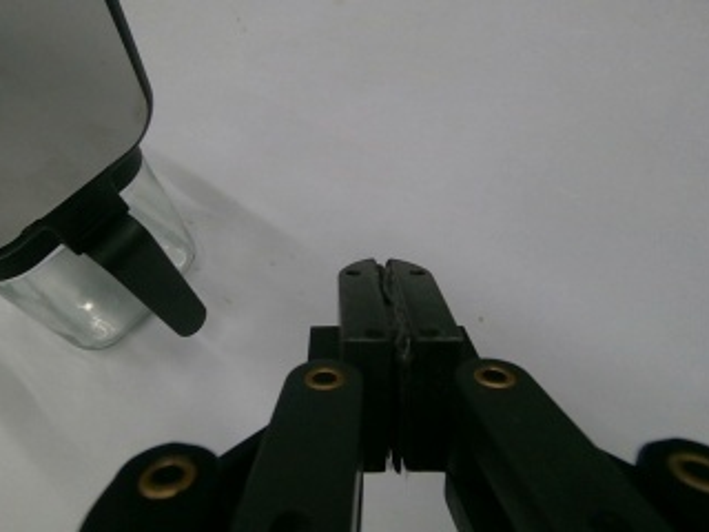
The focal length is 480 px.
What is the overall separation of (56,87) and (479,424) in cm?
12.6

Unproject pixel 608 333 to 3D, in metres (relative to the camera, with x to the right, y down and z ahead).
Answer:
(0.107, 0.028, 0.205)

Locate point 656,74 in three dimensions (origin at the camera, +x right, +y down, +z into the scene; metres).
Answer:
(0.178, -0.113, 0.287)

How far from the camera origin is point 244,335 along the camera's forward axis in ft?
0.699

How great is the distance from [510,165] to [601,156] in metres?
0.048

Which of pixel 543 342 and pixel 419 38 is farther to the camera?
pixel 419 38

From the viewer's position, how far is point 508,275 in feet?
0.728

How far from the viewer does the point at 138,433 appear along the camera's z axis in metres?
0.193

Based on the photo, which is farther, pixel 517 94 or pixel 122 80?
pixel 517 94

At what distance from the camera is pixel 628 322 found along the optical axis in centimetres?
20.7

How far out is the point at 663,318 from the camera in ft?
0.682

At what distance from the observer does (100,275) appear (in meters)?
0.187

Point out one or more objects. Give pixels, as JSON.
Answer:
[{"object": "jar", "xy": [96, 280]}]

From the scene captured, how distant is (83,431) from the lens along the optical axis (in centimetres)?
19.4

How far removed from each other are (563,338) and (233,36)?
28.4cm

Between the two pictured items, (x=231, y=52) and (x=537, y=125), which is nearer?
(x=537, y=125)

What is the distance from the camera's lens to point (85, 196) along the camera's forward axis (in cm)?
14.2

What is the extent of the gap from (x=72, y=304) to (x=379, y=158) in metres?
0.165
